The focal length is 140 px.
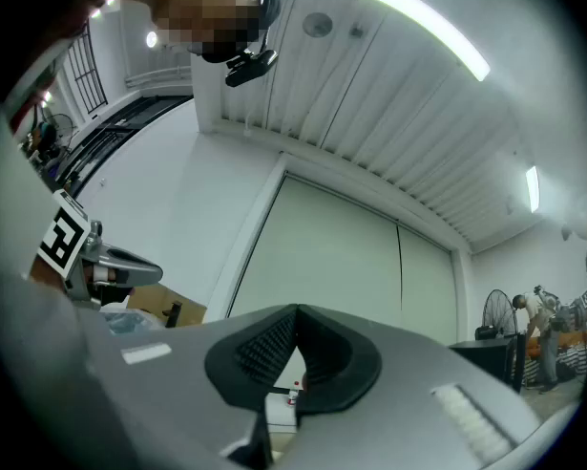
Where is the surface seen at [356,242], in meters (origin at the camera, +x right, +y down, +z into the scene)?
(0.707, 0.081, 1.532)

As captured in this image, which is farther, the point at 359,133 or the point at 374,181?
the point at 374,181

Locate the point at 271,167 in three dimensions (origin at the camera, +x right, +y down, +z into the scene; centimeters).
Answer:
(-24.6, -74.7, 150.1)

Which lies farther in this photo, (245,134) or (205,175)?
(245,134)

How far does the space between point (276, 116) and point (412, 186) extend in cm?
198.6

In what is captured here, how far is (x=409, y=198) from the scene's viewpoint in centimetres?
177.6

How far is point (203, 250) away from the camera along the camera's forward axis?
94.5cm

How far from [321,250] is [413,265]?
140.8 centimetres

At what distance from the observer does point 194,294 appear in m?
0.798

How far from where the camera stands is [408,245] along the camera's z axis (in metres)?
1.741

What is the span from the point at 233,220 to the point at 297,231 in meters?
0.614

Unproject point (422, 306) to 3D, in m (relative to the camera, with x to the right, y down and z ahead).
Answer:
(1.636, 0.915, 1.345)

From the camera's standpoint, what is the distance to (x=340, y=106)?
43.15 inches

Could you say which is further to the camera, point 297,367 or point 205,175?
point 205,175

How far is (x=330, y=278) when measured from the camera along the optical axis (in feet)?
4.190

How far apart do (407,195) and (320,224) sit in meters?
1.509

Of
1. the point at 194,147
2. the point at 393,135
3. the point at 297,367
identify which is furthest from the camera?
the point at 194,147

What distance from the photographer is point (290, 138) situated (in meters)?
1.550

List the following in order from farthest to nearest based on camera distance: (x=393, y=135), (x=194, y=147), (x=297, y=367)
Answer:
1. (x=194, y=147)
2. (x=393, y=135)
3. (x=297, y=367)

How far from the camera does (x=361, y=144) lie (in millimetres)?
1386

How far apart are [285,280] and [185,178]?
4.510 feet

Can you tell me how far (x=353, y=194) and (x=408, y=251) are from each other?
1.141m

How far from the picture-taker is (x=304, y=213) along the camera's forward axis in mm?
1545
